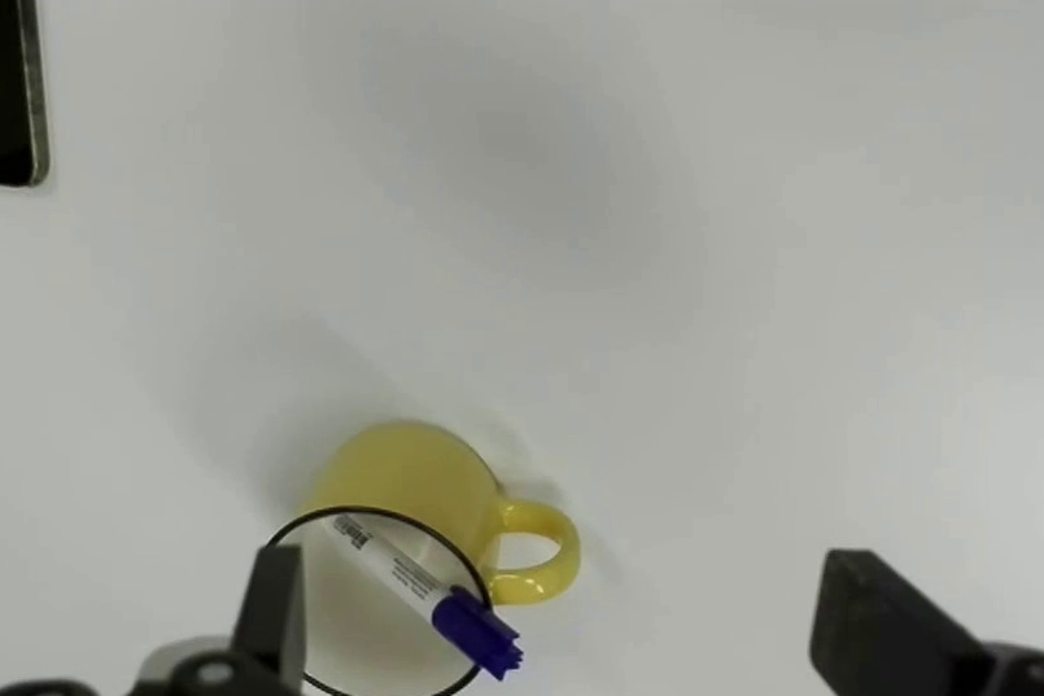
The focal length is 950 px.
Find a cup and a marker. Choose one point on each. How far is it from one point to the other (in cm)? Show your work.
Cup: at (407, 476), depth ≈ 38.8 cm
Marker: at (448, 605), depth ≈ 36.9 cm
Difference in the image plane ≈ 5.2 cm
Depth difference = 38.8 - 36.9 = 1.9 cm
Distance = √(difference in the image plane² + depth difference²) = √(5.2² + 1.9²) = 5.5 cm
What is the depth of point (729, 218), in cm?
35.7
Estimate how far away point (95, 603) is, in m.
0.521
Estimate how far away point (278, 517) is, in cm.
46.8
